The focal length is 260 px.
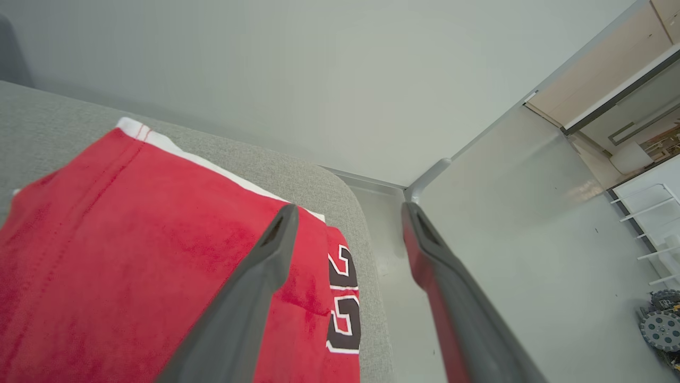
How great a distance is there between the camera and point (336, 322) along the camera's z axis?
20.7 cm

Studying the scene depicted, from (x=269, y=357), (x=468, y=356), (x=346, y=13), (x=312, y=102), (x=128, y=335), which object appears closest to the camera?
(x=468, y=356)

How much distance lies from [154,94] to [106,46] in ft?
0.338

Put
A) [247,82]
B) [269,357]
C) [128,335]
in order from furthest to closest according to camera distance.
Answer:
[247,82] → [269,357] → [128,335]

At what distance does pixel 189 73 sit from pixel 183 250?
43.3 centimetres

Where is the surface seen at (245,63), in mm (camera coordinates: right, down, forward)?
(-174, -231, 472)

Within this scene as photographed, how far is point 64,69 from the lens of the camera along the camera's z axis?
0.427m

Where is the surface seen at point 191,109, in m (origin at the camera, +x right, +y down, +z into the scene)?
(-0.309, -0.168, 0.535)

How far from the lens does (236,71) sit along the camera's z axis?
0.484 metres

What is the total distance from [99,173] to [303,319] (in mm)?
169

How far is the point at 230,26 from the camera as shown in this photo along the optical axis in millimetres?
419

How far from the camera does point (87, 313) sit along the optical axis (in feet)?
0.411

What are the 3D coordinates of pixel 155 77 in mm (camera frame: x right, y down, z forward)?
(-340, -207, 467)

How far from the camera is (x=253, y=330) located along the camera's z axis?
0.212ft

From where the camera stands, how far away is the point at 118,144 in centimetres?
18.1

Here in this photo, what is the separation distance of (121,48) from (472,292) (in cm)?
59.3

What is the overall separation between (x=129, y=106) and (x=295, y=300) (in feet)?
1.823

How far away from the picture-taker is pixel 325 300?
20.6 centimetres

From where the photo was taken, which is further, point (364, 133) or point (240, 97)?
point (364, 133)

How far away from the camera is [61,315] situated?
11.9 cm

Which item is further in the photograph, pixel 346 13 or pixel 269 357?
pixel 346 13

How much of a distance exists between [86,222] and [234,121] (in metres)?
0.471
